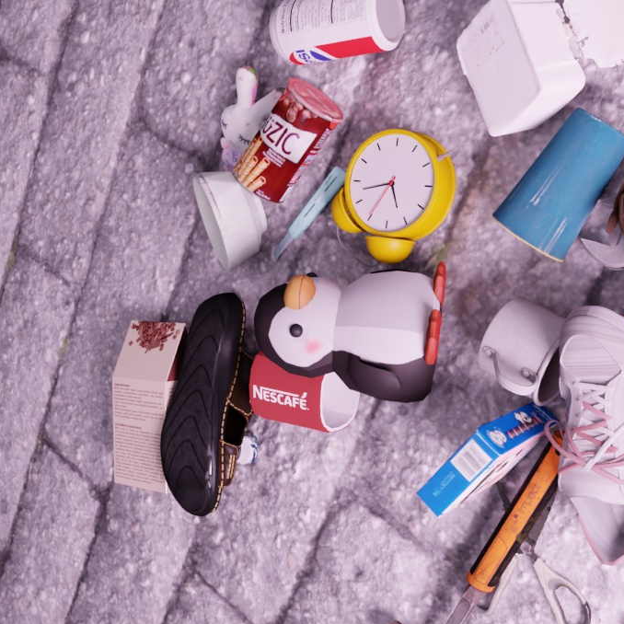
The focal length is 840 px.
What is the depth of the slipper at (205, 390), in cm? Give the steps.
Edge pixels: (240, 298), (184, 510)
Physical size parallel to the image plane: about 26.3 cm
Size in pixels = sqrt((240 - 184)^2 + (510 - 298)^2) = 219 px
Distance = focal length * physical size / size in pixels = 840 * 26.3 / 219 = 100.9 cm
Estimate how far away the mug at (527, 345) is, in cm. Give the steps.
Edge pixels: (521, 298), (521, 395)
Physical size parallel to the image plane: about 8.9 cm
Size in pixels = 395 - 298 = 97 px
Distance = focal length * physical size / size in pixels = 840 * 8.9 / 97 = 77.1 cm
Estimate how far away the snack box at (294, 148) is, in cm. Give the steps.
Edge pixels: (321, 90), (254, 194)
Physical size parallel to the image plane: about 13.6 cm
Size in pixels = sqrt((321 - 254)^2 + (194 - 90)^2) = 124 px
Distance = focal length * physical size / size in pixels = 840 * 13.6 / 124 = 92.1 cm
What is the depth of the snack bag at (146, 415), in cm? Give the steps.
Edge pixels: (151, 321), (135, 487)
Physical size parallel to the image plane: about 21.3 cm
Size in pixels = sqrt((151 - 135)^2 + (487 - 321)^2) = 167 px
Distance = focal length * physical size / size in pixels = 840 * 21.3 / 167 = 107.1 cm
